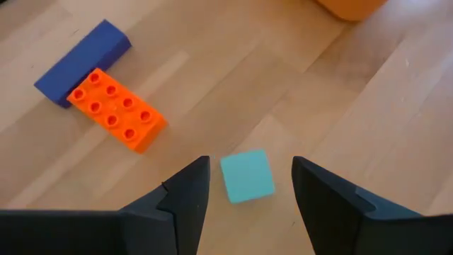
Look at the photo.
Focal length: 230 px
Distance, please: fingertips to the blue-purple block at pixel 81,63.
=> Approximately 15.8 centimeters
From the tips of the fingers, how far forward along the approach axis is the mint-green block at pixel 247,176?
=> Approximately 3.1 centimeters
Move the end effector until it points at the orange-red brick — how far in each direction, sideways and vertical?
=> Left by 9.2 centimeters and up by 1.2 centimeters
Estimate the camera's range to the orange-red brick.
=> Approximately 16.7 centimeters
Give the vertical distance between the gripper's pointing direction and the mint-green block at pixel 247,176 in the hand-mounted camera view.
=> Down by 2.3 centimeters
